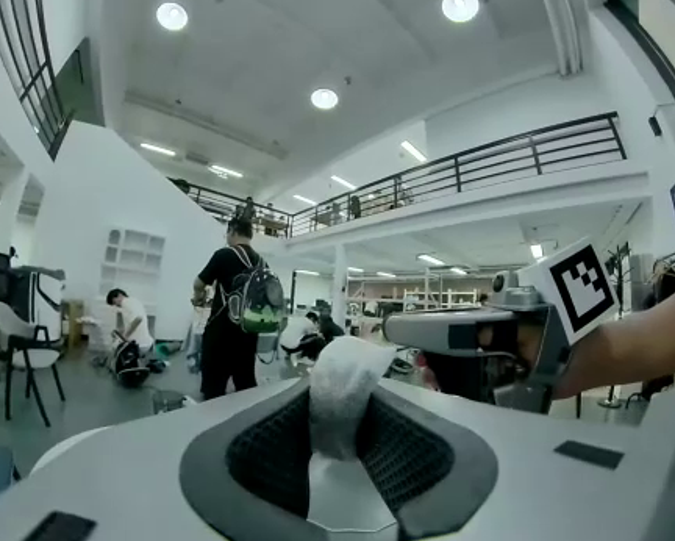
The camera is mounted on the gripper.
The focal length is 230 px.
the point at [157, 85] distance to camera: 468.3 cm
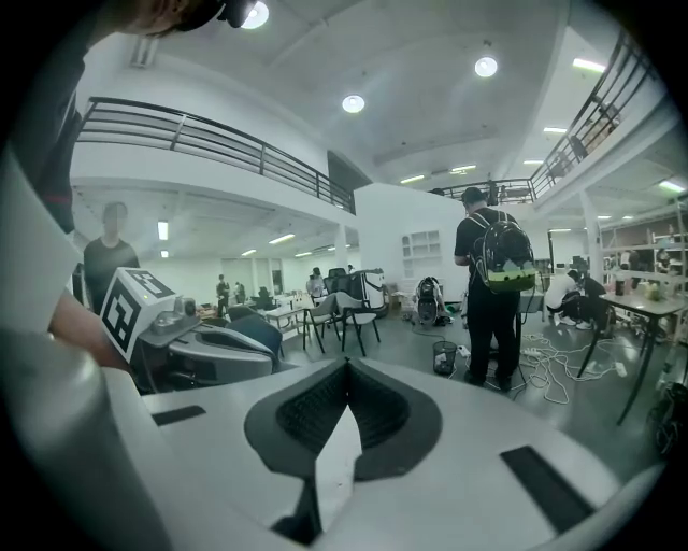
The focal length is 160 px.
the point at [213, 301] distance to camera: 599.6 cm
